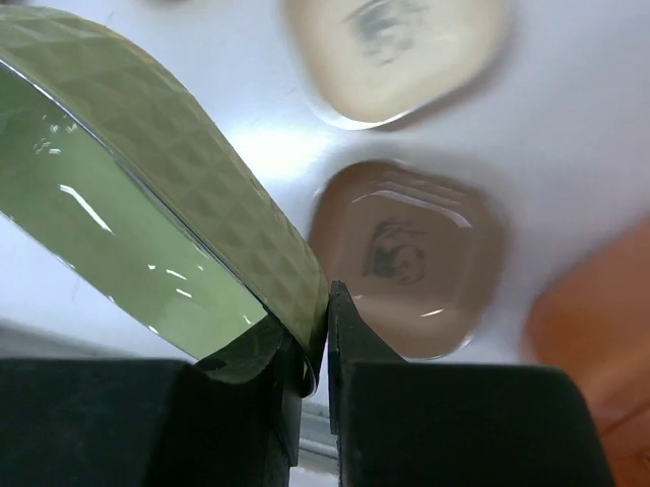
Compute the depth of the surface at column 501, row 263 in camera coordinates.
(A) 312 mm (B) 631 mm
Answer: A
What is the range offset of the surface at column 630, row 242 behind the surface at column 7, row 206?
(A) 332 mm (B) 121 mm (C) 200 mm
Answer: B
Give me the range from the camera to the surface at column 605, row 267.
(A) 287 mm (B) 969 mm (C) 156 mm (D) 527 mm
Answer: A
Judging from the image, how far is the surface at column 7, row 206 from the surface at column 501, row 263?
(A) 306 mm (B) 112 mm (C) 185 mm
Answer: A
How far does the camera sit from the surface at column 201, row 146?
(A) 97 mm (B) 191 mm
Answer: A
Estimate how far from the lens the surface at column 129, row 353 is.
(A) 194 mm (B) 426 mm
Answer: B
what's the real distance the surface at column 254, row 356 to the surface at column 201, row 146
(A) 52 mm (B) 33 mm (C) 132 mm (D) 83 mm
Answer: A
